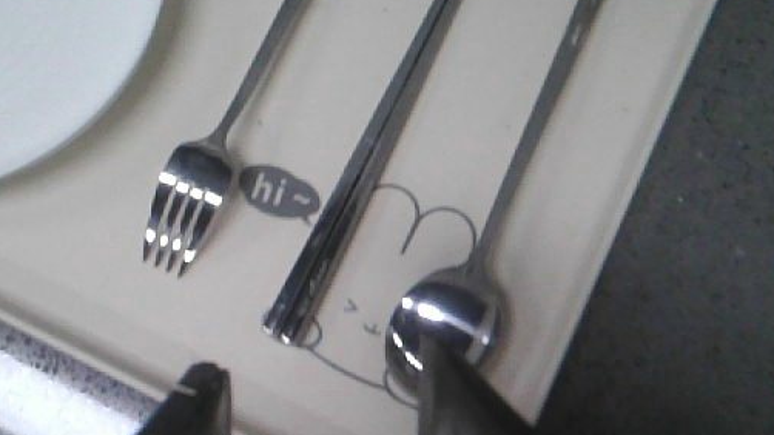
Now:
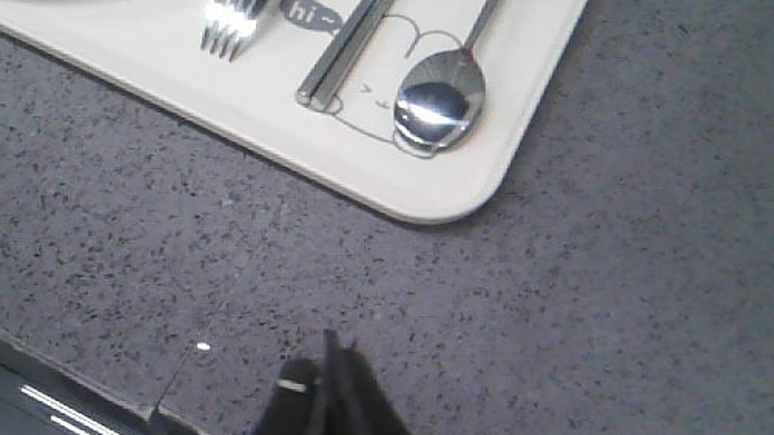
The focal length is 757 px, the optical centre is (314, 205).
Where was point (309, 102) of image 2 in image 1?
[278, 335]
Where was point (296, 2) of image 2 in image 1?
[261, 174]
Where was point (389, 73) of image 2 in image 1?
[380, 280]
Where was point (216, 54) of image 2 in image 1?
[162, 269]
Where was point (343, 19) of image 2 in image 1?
[320, 199]
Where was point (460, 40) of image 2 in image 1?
[474, 226]
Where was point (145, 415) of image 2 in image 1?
out of view
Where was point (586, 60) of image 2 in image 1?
[641, 239]
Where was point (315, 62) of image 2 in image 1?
[286, 267]
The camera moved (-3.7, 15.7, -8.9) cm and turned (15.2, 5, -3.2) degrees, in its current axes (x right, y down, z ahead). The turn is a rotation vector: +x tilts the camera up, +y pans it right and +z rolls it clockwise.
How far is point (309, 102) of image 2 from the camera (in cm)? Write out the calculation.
In image 1: (278, 335)
Lens distortion: small
With the camera's turn undone = (278, 335) rotated by (-15.2, -5, 3.2) degrees = (191, 555)
Parallax in y = 555 - 102 = 453 px
Pixels from centre = 555 - 205 = 350 px
Depth = (focal length · move down - pixels from centre · move ahead) / parallax = (757 · 15.7 - 350 · (-8.9)) / 453 = (11884.9 - (-3115)) / 453 = 14999.9 / 453 = 33.1 cm
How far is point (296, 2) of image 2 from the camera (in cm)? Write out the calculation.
In image 1: (261, 174)
Lens distortion: small
With the camera's turn undone = (261, 174) rotated by (-15.2, -5, 3.2) degrees = (188, 374)
Parallax in y = 374 - 2 = 372 px
Pixels from centre = 374 - 205 = 169 px
Depth = (focal length · move down - pixels from centre · move ahead) / parallax = (757 · 15.7 - 169 · (-8.9)) / 372 = (11884.9 - (-1504.1)) / 372 = 13389 / 372 = 36.0 cm
